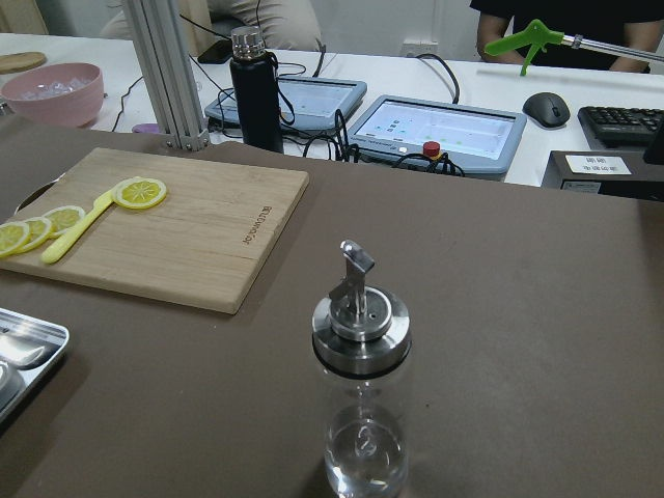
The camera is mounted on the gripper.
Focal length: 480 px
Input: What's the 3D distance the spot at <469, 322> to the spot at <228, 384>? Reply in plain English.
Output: The real-world distance between the spot at <469, 322> and the spot at <228, 384> is approximately 22.6 centimetres.
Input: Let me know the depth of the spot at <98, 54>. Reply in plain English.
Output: The estimated depth of the spot at <98, 54> from the camera is 138.8 centimetres.
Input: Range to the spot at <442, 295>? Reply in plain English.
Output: From the viewpoint of this photo, the spot at <442, 295> is 47.8 centimetres away.
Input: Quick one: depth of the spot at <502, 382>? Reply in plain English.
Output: The spot at <502, 382> is at a depth of 40.0 centimetres.
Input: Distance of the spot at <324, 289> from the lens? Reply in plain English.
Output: The spot at <324, 289> is at a depth of 49.0 centimetres.
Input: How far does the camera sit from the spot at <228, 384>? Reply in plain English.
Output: In this image, the depth of the spot at <228, 384> is roughly 41.2 centimetres.
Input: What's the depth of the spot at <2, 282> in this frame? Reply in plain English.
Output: From the lens, the spot at <2, 282> is about 52.1 centimetres away.
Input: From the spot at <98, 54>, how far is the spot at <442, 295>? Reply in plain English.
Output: The estimated distance from the spot at <442, 295> to the spot at <98, 54> is 135.1 centimetres.
